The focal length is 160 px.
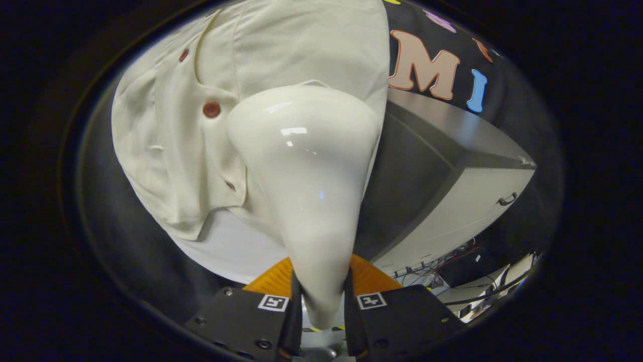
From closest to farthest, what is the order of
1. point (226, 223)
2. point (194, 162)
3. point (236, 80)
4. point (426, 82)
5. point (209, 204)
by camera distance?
point (236, 80), point (194, 162), point (209, 204), point (226, 223), point (426, 82)

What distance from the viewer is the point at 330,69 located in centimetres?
8.2

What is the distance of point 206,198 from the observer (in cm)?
13.7

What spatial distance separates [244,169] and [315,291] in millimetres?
127

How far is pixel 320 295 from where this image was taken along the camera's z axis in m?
0.092

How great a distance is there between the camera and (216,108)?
0.287 ft

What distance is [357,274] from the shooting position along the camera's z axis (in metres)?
0.100

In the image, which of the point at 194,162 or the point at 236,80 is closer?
the point at 236,80

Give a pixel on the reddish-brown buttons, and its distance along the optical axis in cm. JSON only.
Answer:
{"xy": [211, 109], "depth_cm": 8.6}

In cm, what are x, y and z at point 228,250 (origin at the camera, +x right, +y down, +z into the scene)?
(-15.8, 12.2, 20.7)

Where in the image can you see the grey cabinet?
[452,175]

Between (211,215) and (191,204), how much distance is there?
1.26 inches

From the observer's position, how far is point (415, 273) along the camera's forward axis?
79.2cm

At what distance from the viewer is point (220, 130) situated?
0.328 ft

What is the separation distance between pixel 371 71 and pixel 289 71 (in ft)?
0.199

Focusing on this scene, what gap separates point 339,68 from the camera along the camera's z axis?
83mm

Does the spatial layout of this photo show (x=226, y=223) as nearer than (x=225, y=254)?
Yes

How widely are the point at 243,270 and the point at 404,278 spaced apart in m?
1.001

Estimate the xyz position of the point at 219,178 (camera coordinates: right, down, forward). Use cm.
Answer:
(-9.9, -0.7, 12.7)

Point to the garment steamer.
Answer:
[306,175]
